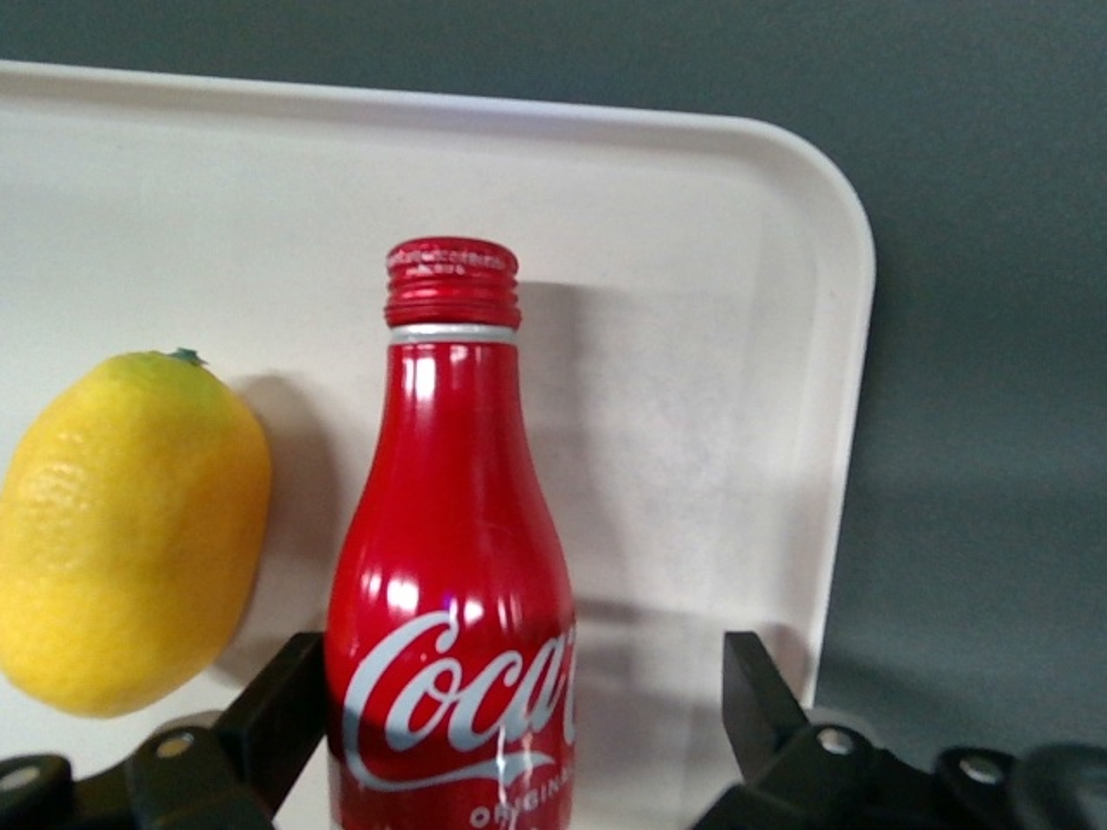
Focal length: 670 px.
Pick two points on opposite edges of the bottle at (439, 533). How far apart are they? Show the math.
True size ~ 4.1 cm
Edges: (348, 533), (556, 533)
Apparent size = 556 - 348 = 208 px
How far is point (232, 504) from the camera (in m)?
0.150
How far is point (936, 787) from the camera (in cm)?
9.2
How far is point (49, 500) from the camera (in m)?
0.125
